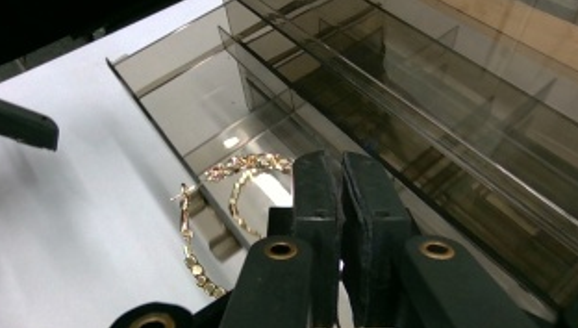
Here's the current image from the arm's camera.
Input: So how much further back is the point at 56,204 than the point at 430,132, then?
Output: 123 mm
Input: Estimate how far from the lens the point at 95,290 is.
Output: 246 mm
Input: Depth check: which is nearer the camera, the point at 397,115 or the point at 119,236?
Output: the point at 397,115
Input: If you measured straight from the point at 545,19 to the point at 56,204 with a ruler, what would you get?
Output: 335 mm
